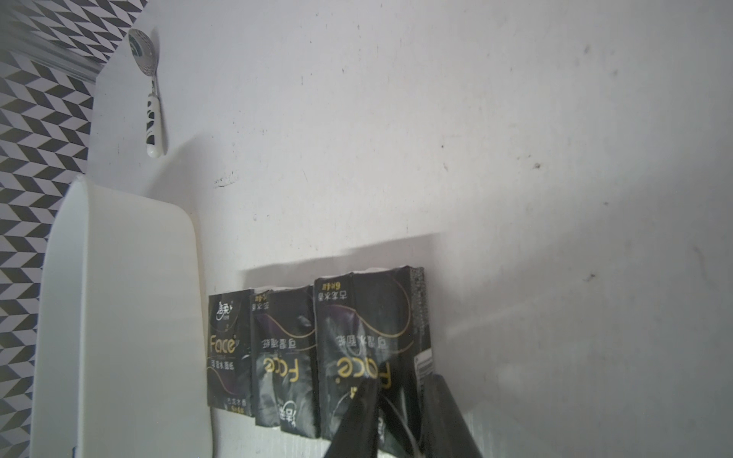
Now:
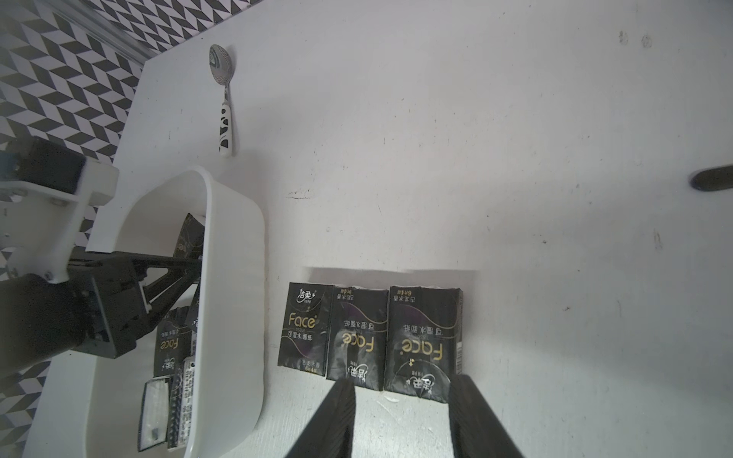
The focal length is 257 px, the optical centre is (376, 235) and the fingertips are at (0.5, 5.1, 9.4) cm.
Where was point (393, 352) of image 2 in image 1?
[325, 381]
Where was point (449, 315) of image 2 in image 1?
[395, 313]
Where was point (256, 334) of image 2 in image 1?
[195, 367]
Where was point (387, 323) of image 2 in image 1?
[314, 335]
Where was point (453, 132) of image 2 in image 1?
[385, 32]
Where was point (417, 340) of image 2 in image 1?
[358, 358]
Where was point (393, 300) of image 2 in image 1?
[318, 300]
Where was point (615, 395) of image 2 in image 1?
out of view
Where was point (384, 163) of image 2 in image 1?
[306, 110]
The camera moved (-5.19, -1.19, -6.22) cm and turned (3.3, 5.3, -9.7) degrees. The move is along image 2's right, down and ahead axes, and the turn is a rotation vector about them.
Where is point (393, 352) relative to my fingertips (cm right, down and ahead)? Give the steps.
In image 1: (325, 381)
Lens distortion: small
Without the rotation = (325, 381) rotated by (-3.3, -5.3, 9.7) degrees = (271, 392)
Shift in x = 271 - 393 = -122 px
Pixels from centre = 271 - 376 = -105 px
Depth = (focal length · move right - pixels from centre · move ahead) / shift = (257 · (-5.19) - (-105) · (-6.22)) / (-122) = (-1333.83 - 653.1) / (-122) = -1986.93 / (-122) = 16.3 cm
Right of the camera ≈ 1.0 cm
Down from the camera ≈ 6.9 cm
Offset = (right, down, depth) - fingertips = (1.0, 6.9, 16.3) - (0.5, 5.1, 9.4) = (0.5, 1.8, 6.9) cm
If I closed now, would that point be between the fingertips? no
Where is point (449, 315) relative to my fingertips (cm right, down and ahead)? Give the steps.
In image 1: (395, 313)
Lens distortion: small
Without the rotation = (395, 313) rotated by (-3.3, -5.3, 9.7) degrees = (357, 330)
Shift in x = 357 - 449 = -92 px
Pixels from centre = 357 - 376 = -19 px
Depth = (focal length · move right - pixels from centre · move ahead) / shift = (257 · (-5.19) - (-19) · (-6.22)) / (-92) = (-1333.83 - 118.18) / (-92) = -1452.01 / (-92) = 15.8 cm
Right of the camera ≈ 4.5 cm
Down from the camera ≈ 4.5 cm
Offset = (right, down, depth) - fingertips = (4.5, 4.5, 15.8) - (0.5, 5.1, 9.4) = (4.0, -0.6, 6.4) cm
If I closed now, would that point be between the fingertips? no
